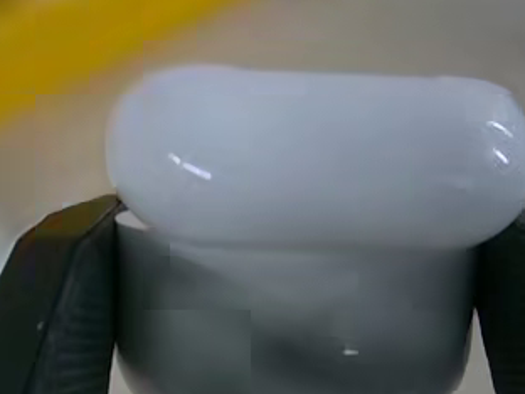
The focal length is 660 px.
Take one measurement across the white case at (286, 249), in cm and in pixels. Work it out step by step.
True size ≈ 4.7 cm
Opposite edges: (120, 245), (475, 254)
Size in pixels = √((475 − 120)² + (254 − 245)²) = 355 px
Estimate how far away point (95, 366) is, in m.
0.077
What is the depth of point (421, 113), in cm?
8.1
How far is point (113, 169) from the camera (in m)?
0.081
